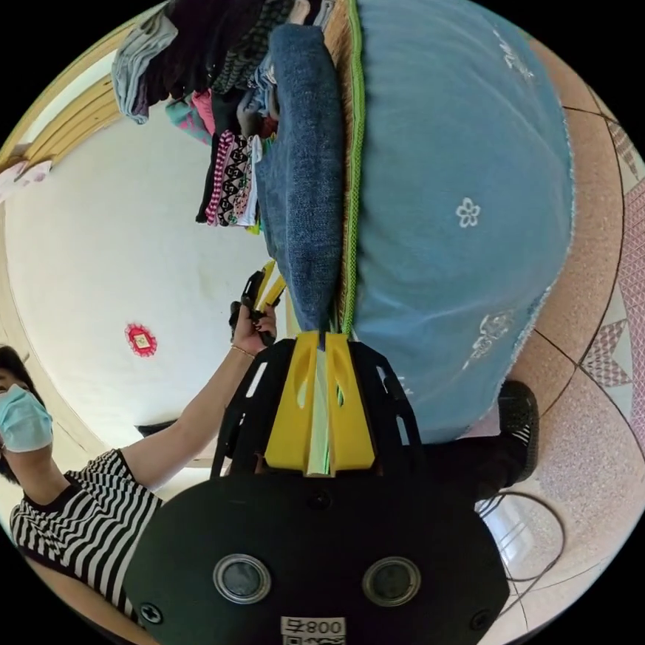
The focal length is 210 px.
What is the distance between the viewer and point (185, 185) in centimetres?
104.6

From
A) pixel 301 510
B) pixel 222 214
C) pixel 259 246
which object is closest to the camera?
pixel 301 510

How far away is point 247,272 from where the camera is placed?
152.7cm

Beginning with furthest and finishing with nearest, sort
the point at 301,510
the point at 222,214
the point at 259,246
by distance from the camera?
the point at 259,246 → the point at 222,214 → the point at 301,510

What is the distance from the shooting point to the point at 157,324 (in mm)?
1473

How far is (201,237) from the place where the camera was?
1273mm

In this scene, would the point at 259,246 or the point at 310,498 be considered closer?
the point at 310,498

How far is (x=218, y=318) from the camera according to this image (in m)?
1.633

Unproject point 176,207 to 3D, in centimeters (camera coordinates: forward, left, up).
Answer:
(110.0, 98.7, 81.5)

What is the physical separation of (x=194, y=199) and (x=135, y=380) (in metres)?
1.973

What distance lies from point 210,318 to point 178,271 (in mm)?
477

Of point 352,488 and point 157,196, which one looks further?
point 157,196

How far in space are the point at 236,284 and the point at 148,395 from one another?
1.802 metres

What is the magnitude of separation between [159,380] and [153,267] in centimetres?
125.1

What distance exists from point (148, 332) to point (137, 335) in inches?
5.53

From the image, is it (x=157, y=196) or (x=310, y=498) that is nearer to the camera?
(x=310, y=498)

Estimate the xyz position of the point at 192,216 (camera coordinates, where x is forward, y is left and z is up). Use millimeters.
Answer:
(1171, 887, 747)

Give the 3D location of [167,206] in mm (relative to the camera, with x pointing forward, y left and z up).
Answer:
(1069, 1055, 825)

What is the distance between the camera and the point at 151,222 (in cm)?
107.5

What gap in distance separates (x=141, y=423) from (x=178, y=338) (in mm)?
1863

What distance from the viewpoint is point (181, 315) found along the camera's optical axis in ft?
4.940

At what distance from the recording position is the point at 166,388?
1.846 meters

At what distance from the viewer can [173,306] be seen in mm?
1448
